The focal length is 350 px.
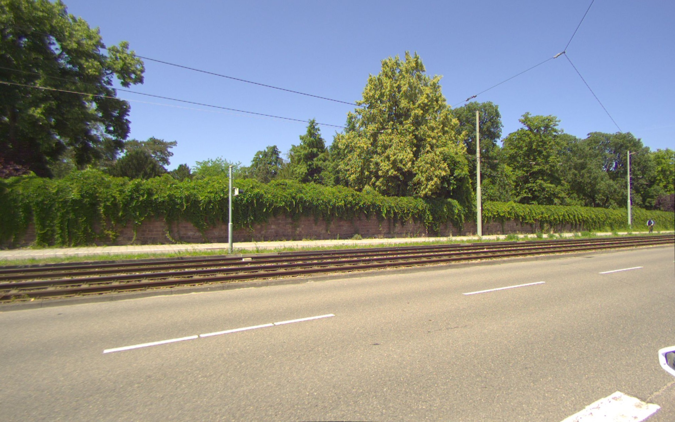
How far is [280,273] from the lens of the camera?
9.58 m

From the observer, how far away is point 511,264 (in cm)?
1129

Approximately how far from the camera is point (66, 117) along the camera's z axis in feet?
62.1

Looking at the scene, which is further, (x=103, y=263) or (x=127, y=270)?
(x=103, y=263)

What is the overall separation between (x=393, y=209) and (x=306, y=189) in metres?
7.29

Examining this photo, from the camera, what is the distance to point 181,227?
60.0 feet

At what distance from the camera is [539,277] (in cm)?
871

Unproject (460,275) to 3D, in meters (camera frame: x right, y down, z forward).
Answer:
(3.08, 1.53, 8.89)

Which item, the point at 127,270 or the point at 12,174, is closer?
the point at 127,270

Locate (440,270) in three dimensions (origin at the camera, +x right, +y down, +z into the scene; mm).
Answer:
(2859, 1566, 9862)

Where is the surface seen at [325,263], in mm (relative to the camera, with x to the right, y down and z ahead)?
(-512, 1658, 11843)

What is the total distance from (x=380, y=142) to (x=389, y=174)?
2.65m

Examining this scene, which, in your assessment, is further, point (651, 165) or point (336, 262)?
point (651, 165)

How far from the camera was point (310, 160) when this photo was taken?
40.6m

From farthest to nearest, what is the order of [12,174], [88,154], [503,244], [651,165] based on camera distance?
[651,165] > [88,154] > [503,244] > [12,174]

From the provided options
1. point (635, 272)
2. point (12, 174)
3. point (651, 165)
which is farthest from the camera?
point (651, 165)

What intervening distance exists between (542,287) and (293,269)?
20.2 feet

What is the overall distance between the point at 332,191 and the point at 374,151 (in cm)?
756

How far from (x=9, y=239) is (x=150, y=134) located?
193 feet

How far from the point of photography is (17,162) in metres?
15.7

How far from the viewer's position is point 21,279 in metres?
7.90

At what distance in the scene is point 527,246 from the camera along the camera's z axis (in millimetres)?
18805

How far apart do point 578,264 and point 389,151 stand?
17509mm
